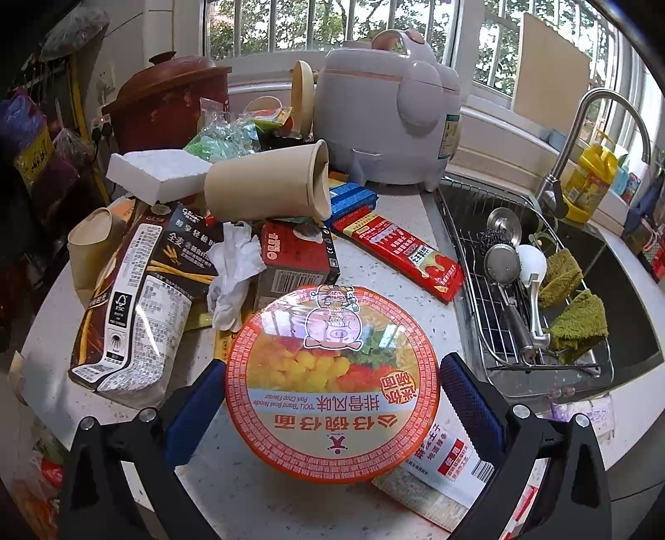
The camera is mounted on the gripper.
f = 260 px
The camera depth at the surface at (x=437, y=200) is 0.342 m.
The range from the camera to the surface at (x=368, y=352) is 0.114 m.
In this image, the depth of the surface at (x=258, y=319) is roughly 0.120 m.
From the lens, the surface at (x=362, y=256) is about 0.249 m away.
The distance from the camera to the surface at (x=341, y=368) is 0.108 m.
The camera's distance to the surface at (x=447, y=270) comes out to 0.236 m.
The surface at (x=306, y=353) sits 0.112 m from the camera.
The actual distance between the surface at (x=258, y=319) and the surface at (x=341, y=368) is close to 0.046 m.
